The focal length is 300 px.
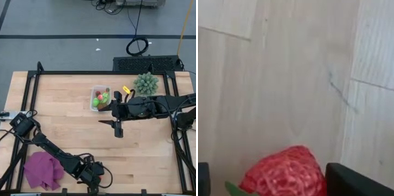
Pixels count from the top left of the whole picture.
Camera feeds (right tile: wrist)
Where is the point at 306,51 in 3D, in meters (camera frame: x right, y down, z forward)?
(0.004, -0.020, 0.133)

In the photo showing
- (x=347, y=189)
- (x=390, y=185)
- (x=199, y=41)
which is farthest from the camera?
(x=390, y=185)

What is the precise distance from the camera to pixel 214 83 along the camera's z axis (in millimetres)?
114

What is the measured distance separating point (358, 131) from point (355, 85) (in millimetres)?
20

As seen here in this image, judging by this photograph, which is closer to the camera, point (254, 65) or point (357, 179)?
point (357, 179)

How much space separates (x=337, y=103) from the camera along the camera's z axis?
0.440 feet

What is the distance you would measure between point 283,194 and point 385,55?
0.284 feet

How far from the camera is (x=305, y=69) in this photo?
0.131 metres

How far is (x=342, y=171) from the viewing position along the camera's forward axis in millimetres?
99

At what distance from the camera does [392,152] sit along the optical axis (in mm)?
141

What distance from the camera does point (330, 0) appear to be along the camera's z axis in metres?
0.143

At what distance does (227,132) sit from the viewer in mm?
112

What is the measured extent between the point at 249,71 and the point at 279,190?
0.165ft

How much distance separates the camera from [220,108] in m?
0.113

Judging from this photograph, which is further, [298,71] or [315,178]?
[298,71]

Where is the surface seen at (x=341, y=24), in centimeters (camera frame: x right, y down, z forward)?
(1.9, -3.3, 14.3)

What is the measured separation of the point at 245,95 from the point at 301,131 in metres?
0.028
